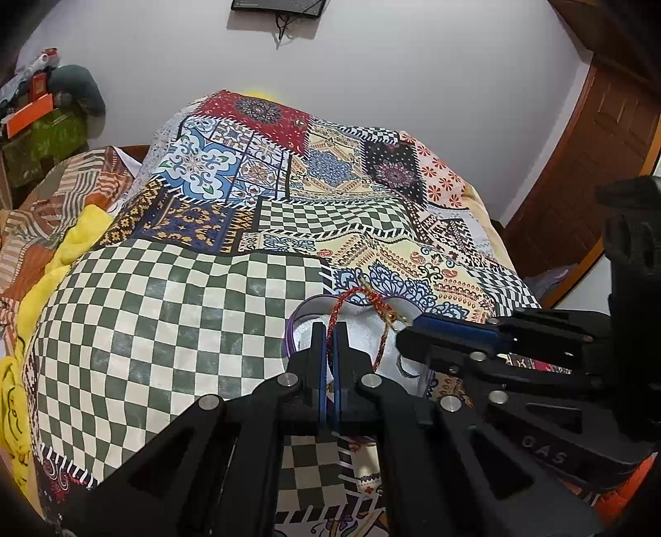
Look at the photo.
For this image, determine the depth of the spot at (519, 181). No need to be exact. 1597 mm
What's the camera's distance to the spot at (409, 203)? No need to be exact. 395 mm
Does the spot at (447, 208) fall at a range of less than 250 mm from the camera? no
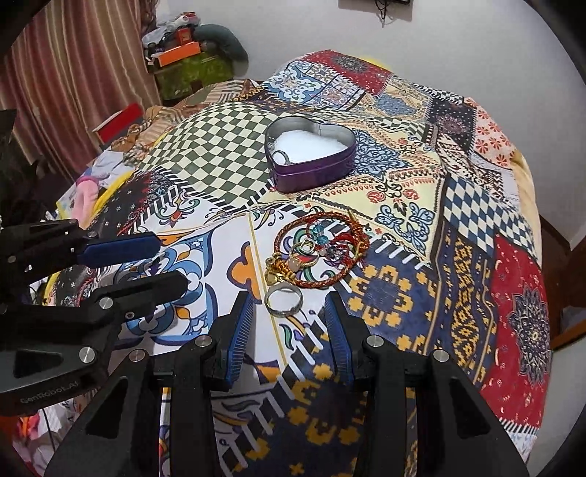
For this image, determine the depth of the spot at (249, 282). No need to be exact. 136 mm
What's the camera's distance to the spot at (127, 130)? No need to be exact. 823 mm
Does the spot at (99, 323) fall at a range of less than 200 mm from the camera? yes
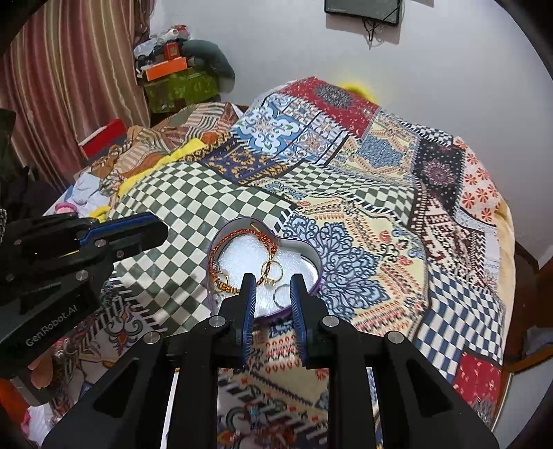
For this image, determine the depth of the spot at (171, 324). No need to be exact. 173 mm
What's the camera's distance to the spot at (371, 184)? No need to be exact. 307 mm
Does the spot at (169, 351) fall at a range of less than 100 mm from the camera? yes
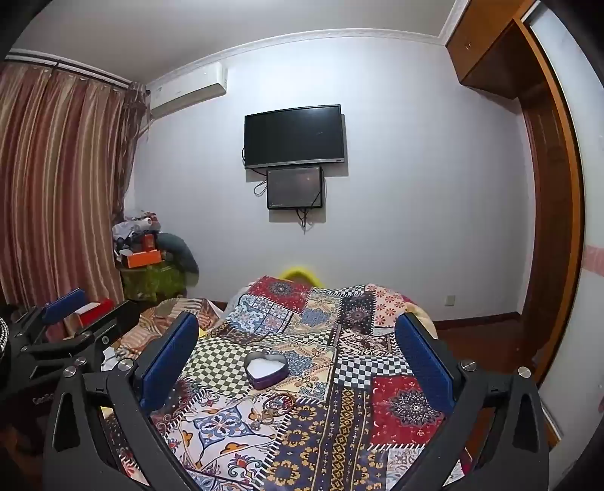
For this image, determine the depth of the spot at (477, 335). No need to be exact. 1394 mm
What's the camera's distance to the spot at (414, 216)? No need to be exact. 1507 mm
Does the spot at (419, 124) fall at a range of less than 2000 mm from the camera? yes
